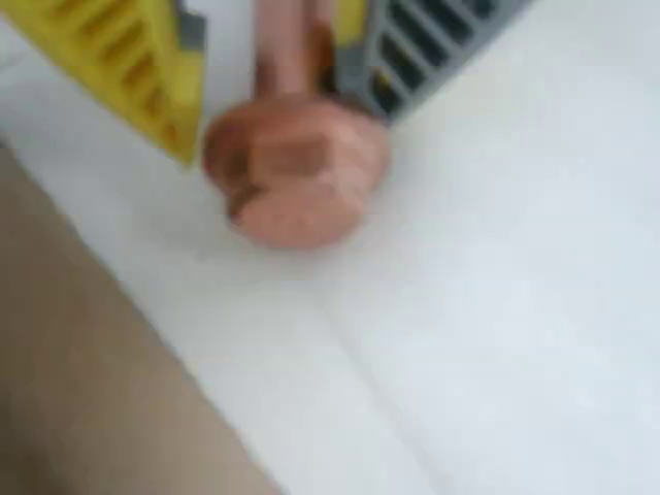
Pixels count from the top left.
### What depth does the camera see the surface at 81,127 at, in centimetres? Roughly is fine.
The surface at 81,127 sits about 12 cm away.

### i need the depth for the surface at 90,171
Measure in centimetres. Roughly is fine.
Around 12 cm.

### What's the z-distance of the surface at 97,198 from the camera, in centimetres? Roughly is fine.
Roughly 12 cm.

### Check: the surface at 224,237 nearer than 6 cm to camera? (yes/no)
no

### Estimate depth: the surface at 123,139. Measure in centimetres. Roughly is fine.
The camera is 12 cm from the surface at 123,139.

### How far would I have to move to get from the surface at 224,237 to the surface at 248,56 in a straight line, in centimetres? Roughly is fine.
Straight line: 5 cm.

